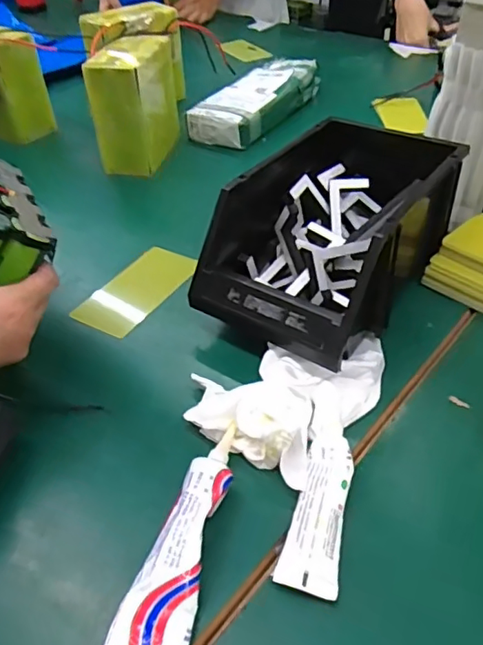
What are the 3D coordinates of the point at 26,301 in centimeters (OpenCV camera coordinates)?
(-16.4, -1.6, 42.2)

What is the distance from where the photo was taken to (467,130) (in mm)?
529

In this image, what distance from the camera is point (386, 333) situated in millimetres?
505

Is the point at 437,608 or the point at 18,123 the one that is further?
the point at 18,123

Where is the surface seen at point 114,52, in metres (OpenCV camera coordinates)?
(-0.162, -0.343, 0.698)

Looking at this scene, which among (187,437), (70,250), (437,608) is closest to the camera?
(437,608)

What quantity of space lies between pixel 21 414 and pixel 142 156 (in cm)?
44.3

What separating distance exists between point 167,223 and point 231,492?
44.6 centimetres

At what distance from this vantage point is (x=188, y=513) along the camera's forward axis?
352mm

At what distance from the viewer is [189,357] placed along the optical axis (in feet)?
1.717

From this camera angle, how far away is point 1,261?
42.6 centimetres

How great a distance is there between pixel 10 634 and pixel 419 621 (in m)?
0.247

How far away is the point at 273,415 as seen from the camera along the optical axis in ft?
1.347

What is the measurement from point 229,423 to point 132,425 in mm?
92

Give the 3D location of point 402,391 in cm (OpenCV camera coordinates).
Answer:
(13.4, 5.7, 45.8)

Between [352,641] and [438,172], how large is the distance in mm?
392

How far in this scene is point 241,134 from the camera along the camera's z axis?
31.28 inches

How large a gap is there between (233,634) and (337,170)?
0.457 meters

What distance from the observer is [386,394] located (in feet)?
1.490

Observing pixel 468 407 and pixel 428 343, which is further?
pixel 428 343

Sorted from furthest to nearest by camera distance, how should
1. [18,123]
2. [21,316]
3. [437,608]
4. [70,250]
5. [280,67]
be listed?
[280,67], [18,123], [70,250], [21,316], [437,608]

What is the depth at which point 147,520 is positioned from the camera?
0.405 m

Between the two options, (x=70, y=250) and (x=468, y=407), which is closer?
(x=468, y=407)
